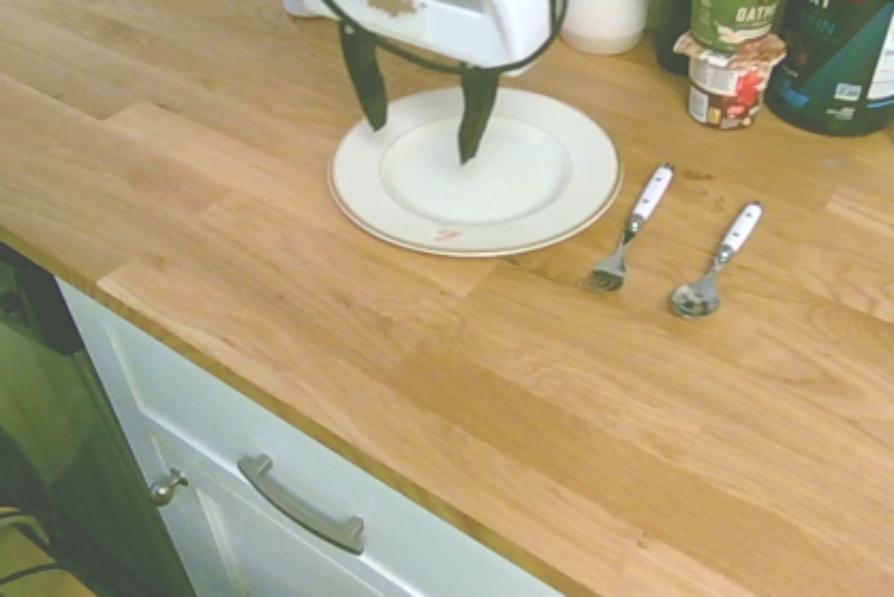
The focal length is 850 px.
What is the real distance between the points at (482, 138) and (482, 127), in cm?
1.3
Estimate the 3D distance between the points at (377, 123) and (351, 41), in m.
0.07
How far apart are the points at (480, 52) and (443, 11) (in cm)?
3.5
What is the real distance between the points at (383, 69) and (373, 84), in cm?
1.5
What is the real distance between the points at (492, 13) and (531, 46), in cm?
3.2
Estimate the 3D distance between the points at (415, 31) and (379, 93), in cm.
9.6
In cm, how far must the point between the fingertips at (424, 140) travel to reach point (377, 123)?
4.1
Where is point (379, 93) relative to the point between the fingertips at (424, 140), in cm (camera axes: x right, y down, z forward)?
-3.5, -3.6, -0.4
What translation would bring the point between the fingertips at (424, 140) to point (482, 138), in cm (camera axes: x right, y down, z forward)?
4.5, 0.1, -2.7
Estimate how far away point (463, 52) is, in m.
0.56
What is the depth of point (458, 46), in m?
0.56
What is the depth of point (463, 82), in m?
0.59
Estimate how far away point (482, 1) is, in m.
0.53
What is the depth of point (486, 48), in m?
0.55
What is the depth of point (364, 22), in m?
0.60
